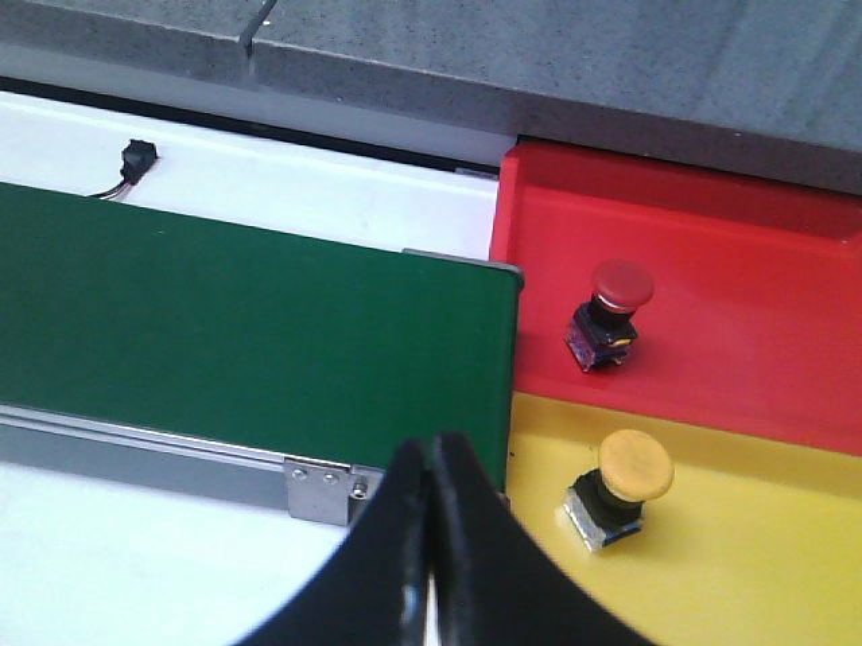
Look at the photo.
**Question:** To group a napkin with the yellow plastic tray at [746, 555], which side of the photo, left or right, should it be placed on?
**Answer:** right

**Question:** When adding a border on one side to centre the red button at [621, 281], which side gets the border, right or left?
**Answer:** right

**Question:** If the robot kept only the left half of the image, would the yellow button at [636, 464] still be visible?
**Answer:** no

**Question:** Sweeping your gaze up the frame from its lower edge, which would you notice first, the red button at [621, 281] or the yellow button at [636, 464]?
**Answer:** the yellow button

**Question:** I want a half-size crop that includes the part of the yellow plastic tray at [746, 555]. Which half do I discard, left or right?
**Answer:** left

**Question:** Going from the bottom of the image toward the top, which do you get to later: the red button at [621, 281] or the yellow button at [636, 464]?
**Answer:** the red button

